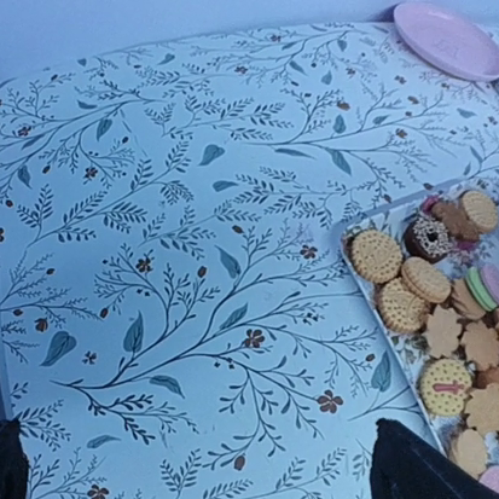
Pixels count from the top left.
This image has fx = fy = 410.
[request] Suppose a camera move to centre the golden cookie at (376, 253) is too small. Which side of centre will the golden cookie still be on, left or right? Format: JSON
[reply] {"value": "right"}
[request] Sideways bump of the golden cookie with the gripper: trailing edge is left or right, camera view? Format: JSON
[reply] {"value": "left"}
